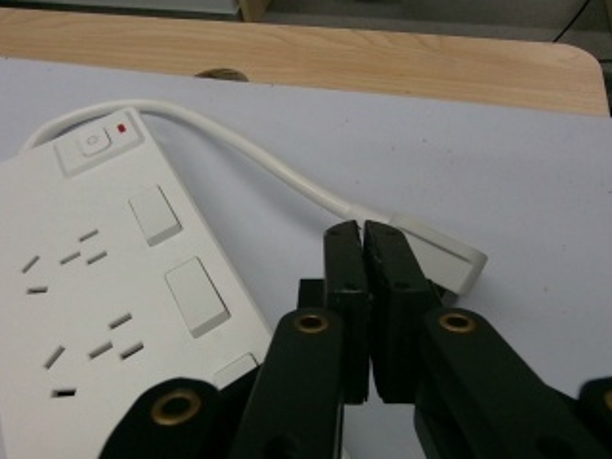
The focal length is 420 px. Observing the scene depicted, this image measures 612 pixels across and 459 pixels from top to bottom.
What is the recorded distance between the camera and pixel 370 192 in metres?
0.198

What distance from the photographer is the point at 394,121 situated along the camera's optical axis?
222 millimetres

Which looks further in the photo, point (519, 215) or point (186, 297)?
point (519, 215)

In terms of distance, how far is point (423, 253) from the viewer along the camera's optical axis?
13.8 cm

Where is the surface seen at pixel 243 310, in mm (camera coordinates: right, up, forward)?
(-21, -28, 142)

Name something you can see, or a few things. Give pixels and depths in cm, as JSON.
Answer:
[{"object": "power strip", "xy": [102, 306], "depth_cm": 15.1}, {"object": "white plug", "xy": [437, 251], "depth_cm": 13.6}]

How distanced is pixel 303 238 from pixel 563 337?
11.0 centimetres

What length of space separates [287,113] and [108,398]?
0.543ft

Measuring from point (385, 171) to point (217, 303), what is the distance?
0.349 feet

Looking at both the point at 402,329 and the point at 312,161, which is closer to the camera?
the point at 402,329

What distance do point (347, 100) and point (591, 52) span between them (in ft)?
4.387

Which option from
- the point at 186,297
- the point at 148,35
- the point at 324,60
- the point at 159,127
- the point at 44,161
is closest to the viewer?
the point at 186,297

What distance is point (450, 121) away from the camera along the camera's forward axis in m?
0.218

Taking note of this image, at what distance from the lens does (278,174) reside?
17.9 cm

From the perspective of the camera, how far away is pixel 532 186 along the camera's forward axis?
188 millimetres

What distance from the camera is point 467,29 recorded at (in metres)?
1.307

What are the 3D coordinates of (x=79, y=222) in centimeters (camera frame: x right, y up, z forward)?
(-9.3, 0.3, 17.4)

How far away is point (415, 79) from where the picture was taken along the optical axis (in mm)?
275
